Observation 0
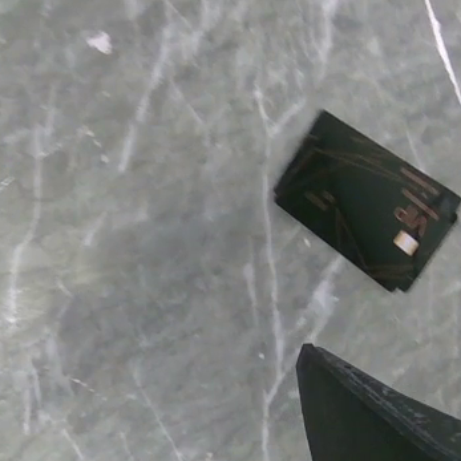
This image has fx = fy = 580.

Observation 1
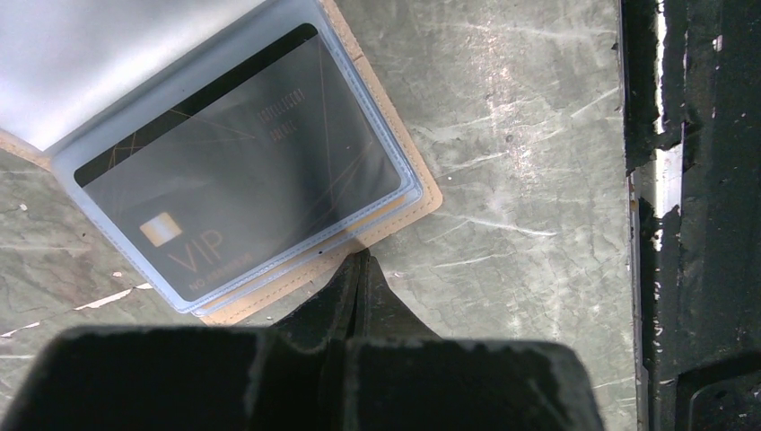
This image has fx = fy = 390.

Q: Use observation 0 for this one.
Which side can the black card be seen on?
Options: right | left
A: right
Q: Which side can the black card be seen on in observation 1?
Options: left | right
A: left
